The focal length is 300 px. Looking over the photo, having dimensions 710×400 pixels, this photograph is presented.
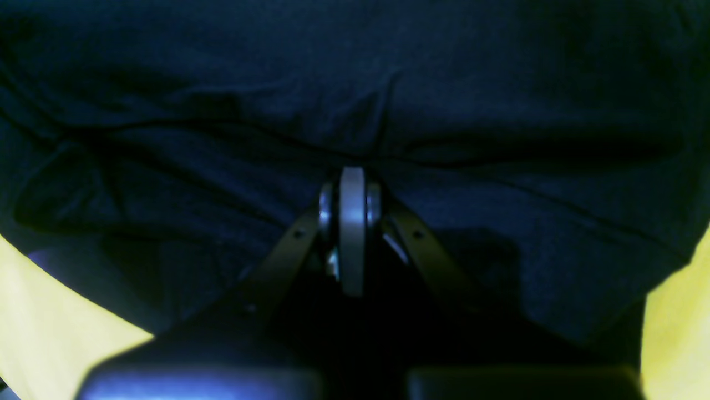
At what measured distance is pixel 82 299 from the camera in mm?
152

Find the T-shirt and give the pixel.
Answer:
[355,83]

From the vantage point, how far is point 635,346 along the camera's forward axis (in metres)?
0.12

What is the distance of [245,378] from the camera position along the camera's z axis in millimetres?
35

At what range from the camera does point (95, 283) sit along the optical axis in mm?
151

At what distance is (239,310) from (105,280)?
14.1 cm

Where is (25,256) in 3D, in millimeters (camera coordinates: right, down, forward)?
(-172, 29, 155)

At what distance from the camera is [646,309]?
0.379 feet

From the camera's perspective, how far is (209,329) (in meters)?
0.05

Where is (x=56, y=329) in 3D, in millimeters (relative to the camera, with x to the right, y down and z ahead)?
(-156, 67, 155)

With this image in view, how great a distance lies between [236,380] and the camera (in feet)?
0.12

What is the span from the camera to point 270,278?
0.220ft
